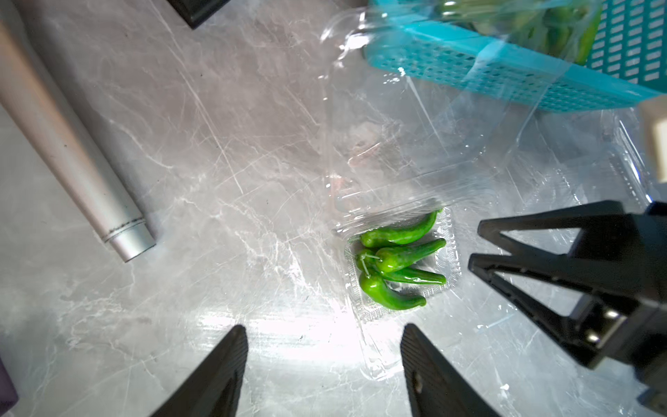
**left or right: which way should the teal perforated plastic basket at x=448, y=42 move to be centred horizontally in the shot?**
Left

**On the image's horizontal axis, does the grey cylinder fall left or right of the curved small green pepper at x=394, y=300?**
Left

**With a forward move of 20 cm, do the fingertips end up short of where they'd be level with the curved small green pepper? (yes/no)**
No

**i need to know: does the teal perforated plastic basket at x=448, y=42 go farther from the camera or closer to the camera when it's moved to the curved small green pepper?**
Farther

